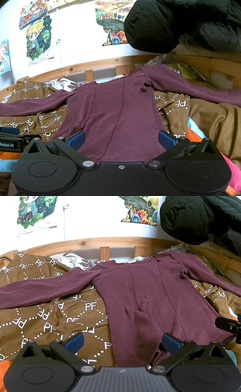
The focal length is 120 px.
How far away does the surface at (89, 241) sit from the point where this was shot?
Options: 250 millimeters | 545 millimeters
545 millimeters
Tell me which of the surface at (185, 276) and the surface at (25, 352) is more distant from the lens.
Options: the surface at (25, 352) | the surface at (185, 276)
the surface at (185, 276)
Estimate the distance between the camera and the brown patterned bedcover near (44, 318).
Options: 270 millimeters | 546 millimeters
270 millimeters
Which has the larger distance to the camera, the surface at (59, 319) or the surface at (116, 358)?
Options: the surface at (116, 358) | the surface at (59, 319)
the surface at (59, 319)
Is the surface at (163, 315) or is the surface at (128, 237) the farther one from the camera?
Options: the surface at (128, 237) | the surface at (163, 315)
the surface at (128, 237)
